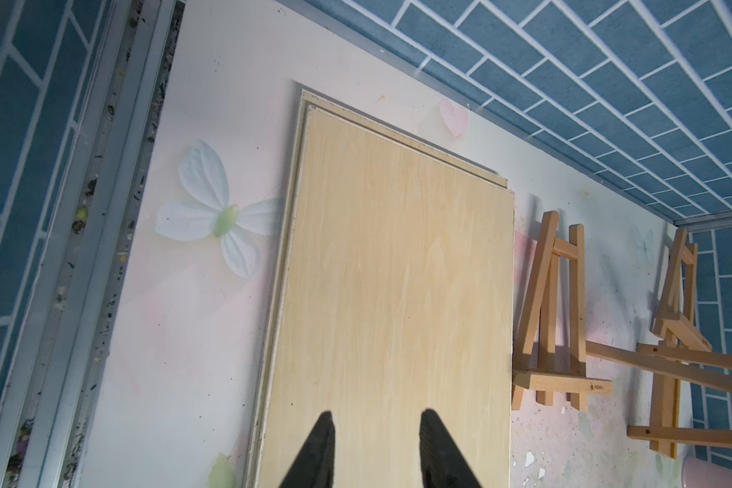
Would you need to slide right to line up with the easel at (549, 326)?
Yep.
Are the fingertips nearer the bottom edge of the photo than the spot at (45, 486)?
Nope.
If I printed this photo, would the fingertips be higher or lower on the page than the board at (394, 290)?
Lower.
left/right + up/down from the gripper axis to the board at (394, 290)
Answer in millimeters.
Right: 18 mm and down: 83 mm.
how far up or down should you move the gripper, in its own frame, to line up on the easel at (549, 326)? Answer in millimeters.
Down: 197 mm.
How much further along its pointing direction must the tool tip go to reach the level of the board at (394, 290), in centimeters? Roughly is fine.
Approximately 20 cm.
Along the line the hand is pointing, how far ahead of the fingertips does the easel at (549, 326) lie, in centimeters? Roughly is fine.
Approximately 28 cm.
